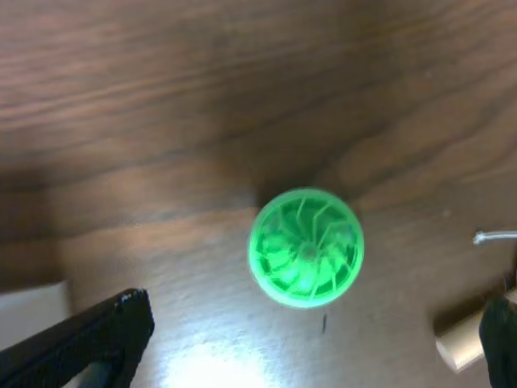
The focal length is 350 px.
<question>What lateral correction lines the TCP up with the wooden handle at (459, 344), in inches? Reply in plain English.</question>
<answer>2.8 inches right, more or less.</answer>
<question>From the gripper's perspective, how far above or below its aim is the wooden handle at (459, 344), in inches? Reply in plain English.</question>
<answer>2.6 inches down.</answer>
